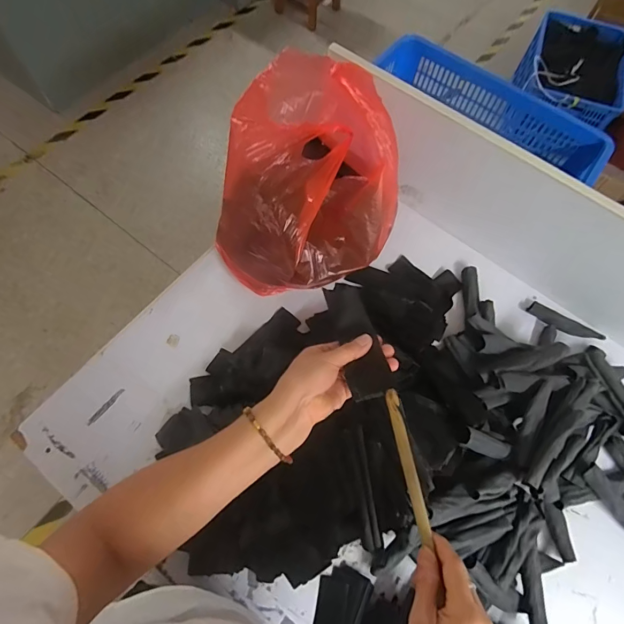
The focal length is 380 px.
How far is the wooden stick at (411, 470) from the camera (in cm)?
40.2
